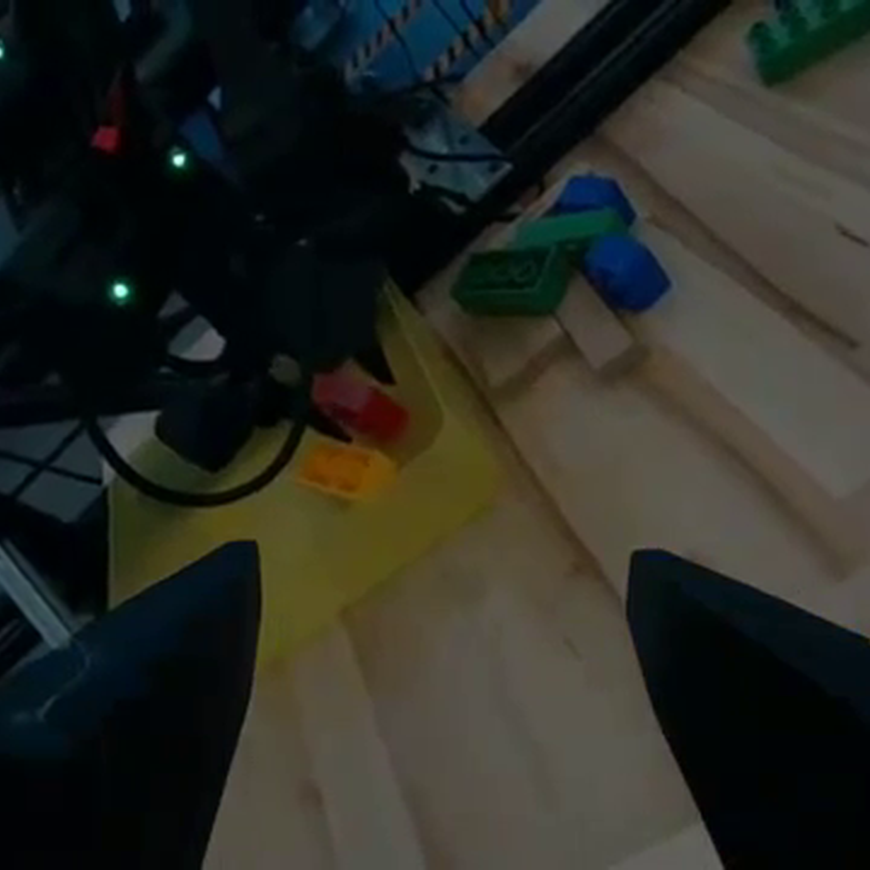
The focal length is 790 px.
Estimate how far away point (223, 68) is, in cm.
43.1
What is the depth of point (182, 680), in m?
0.08
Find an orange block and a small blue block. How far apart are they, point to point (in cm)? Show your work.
Orange block: pixel (349, 472), depth ≈ 47.9 cm
Small blue block: pixel (622, 267), depth ≈ 40.5 cm
Difference in the image plane ≈ 18.0 cm
Depth difference = 47.9 - 40.5 = 7.4 cm
Straight-line distance = √(difference in the image plane² + depth difference²) = √(18.0² + 7.4²) = 19.5 cm
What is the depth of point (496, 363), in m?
0.46
